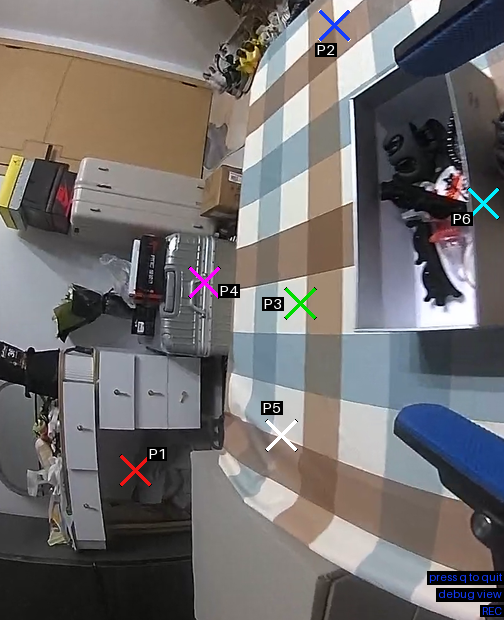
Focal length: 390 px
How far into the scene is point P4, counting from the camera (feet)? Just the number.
4.9
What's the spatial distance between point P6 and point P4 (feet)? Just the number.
4.4
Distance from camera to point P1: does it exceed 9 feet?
no
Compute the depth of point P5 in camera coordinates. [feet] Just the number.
1.5
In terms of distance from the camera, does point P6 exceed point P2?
no
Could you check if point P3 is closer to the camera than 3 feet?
yes
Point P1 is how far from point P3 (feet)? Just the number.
6.1
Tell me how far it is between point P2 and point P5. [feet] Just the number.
1.7
